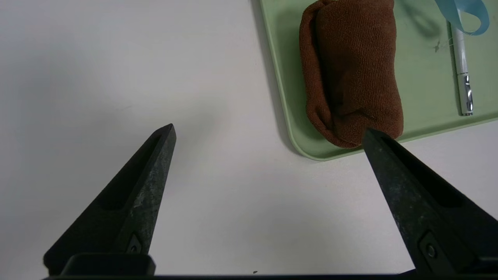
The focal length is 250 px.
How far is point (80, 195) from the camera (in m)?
0.233
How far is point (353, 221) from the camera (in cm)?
26.6
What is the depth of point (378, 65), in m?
0.191
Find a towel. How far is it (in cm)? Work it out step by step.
Pixel: (352, 73)
Edge pixels: (304, 77), (394, 69)
Apparent size = √((394 − 304)² + (77 − 69)²) = 90 px
Real size ≈ 7.2 cm
Depth = focal length × real size / apparent size = 250 × 7.2 / 90 = 20.0 cm
